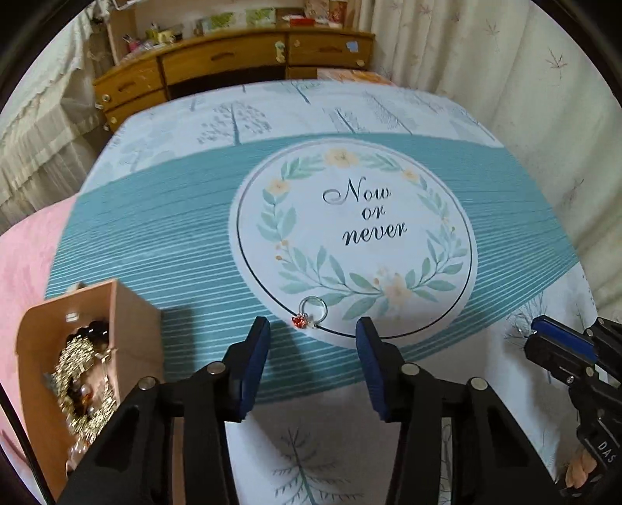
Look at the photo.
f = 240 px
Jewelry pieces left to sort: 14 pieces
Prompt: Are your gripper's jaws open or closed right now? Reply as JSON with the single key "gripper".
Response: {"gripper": "open"}

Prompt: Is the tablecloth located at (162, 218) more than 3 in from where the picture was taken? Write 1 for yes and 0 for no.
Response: 1

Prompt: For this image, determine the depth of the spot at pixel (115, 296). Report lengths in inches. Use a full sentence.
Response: The distance between the camera and the spot at pixel (115, 296) comes out to 3.4 in.

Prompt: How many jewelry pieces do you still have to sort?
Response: I still have 14 pieces left to sort.

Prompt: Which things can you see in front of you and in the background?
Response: I can see a small ring, an open box of jewelry, a printed table covering, a desk with drawers and a pale curtain.

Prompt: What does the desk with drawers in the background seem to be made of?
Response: Brownish wood

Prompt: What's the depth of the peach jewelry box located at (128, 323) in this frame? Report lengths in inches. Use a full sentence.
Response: From the lens, the peach jewelry box located at (128, 323) is about 3.6 in away.

